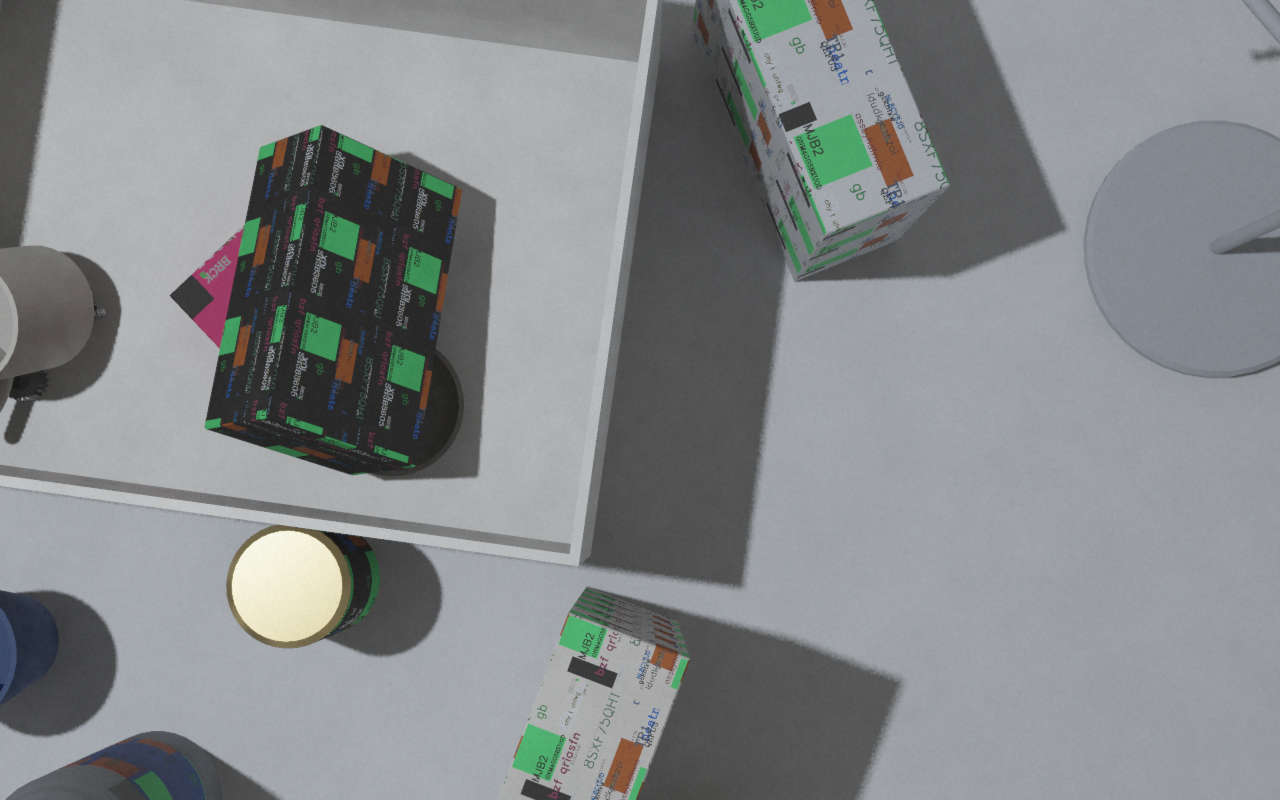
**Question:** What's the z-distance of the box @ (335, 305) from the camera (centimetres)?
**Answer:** 102.1 centimeters.

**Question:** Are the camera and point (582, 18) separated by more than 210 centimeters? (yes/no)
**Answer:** No.

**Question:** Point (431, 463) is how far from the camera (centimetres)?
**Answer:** 111.1 centimeters.

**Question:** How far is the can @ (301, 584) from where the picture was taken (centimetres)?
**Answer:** 100.9 centimeters.

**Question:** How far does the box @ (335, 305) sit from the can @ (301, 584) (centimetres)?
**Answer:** 14.9 centimeters.

